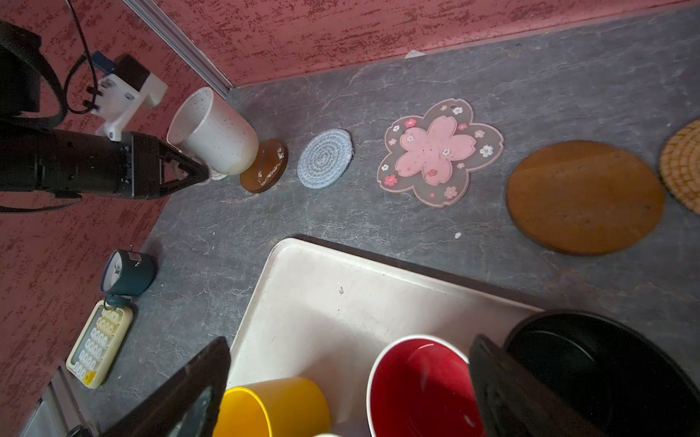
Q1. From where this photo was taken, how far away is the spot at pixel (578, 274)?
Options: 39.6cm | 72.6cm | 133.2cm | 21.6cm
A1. 21.6cm

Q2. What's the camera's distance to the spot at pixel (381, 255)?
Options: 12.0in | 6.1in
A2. 12.0in

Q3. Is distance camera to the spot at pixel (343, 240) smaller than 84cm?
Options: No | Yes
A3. Yes

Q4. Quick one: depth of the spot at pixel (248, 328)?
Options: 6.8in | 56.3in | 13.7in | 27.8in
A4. 13.7in

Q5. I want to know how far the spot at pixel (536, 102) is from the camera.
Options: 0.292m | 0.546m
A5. 0.292m

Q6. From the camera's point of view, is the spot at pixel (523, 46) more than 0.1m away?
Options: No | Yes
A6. Yes

